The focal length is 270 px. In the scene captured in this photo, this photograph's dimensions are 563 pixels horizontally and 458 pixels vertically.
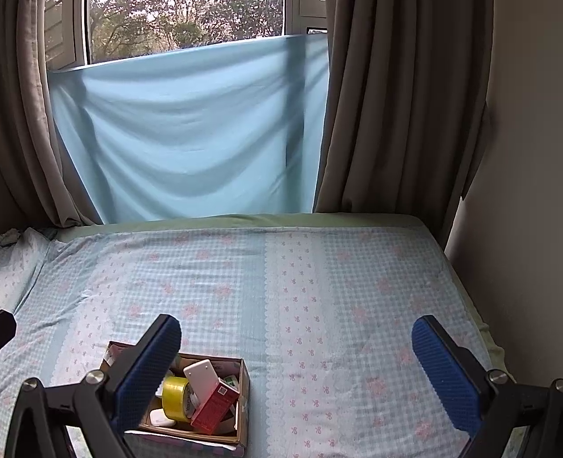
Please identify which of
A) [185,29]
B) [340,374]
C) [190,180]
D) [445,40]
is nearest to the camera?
[340,374]

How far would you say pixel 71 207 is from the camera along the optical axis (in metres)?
0.951

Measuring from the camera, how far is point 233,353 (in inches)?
23.00

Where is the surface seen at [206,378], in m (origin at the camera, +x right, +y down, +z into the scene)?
(-0.146, 0.283, 0.454)

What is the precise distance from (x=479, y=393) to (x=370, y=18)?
0.881 m

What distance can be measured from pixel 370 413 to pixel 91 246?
1.062 metres

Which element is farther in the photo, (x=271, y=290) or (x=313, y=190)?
(x=313, y=190)

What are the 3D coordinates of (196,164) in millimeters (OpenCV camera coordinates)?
(-364, -275, 1108)

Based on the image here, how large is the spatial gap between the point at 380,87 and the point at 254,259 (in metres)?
0.661

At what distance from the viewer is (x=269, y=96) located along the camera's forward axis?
3.138 ft

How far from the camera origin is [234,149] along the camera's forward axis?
42.45 inches

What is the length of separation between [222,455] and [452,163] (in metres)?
1.119

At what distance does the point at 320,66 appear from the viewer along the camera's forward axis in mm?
887

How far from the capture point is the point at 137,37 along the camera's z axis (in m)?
0.792

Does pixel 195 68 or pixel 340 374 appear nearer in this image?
pixel 340 374

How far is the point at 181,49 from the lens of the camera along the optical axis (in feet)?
2.745

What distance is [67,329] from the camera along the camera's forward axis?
23.60 inches

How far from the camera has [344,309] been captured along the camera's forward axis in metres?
0.672

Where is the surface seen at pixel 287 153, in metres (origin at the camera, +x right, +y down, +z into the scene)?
(0.025, -0.313, 1.102)

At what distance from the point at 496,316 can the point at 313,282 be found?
2.196ft

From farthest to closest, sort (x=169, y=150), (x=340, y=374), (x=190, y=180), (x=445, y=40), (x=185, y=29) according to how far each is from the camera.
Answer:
(x=190, y=180) > (x=169, y=150) > (x=185, y=29) > (x=445, y=40) > (x=340, y=374)

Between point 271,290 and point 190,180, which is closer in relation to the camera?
point 271,290

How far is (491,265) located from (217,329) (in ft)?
2.987
